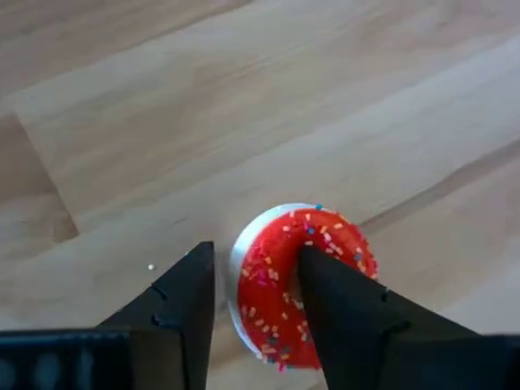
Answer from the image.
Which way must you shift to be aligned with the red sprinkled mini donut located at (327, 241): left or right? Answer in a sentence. To line up with the red sprinkled mini donut located at (327, 241), the gripper must shift right.
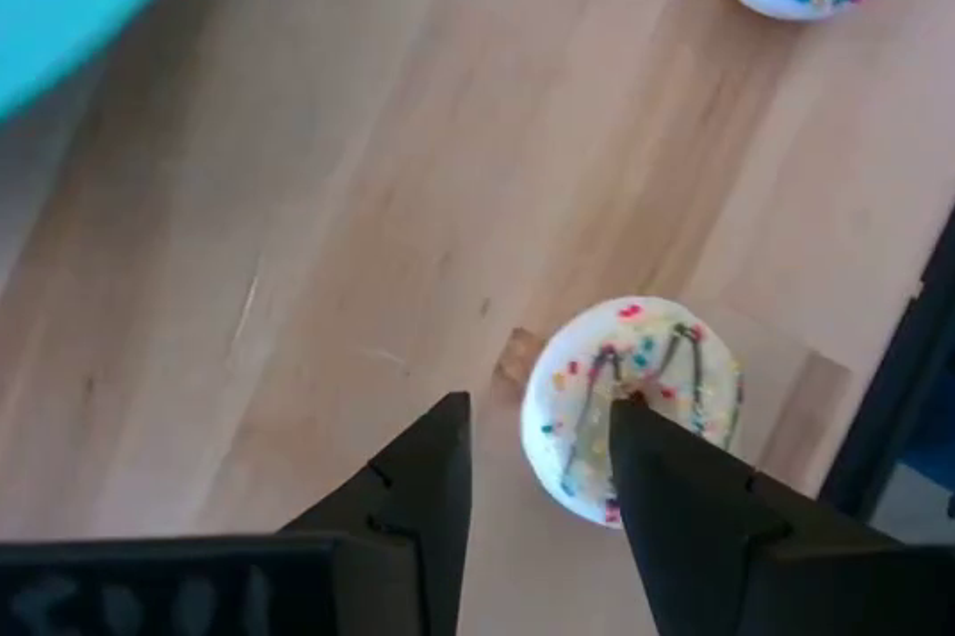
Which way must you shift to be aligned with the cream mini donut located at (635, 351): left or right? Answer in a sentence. To line up with the cream mini donut located at (635, 351), the gripper must shift right.
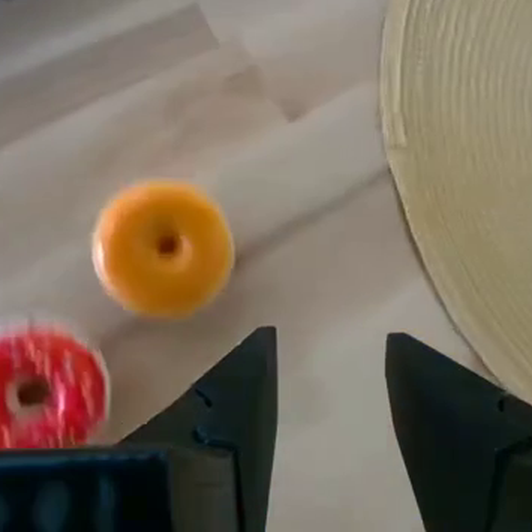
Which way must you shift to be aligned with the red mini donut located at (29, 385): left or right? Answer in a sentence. To line up with the red mini donut located at (29, 385), the gripper must shift left.
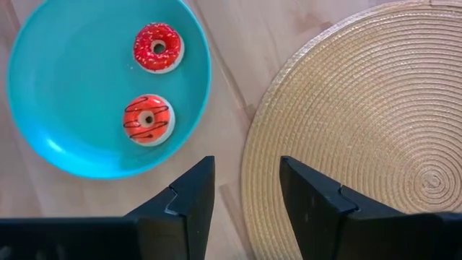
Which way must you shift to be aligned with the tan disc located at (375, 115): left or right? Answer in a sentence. To line up with the tan disc located at (375, 115), the gripper must shift right.
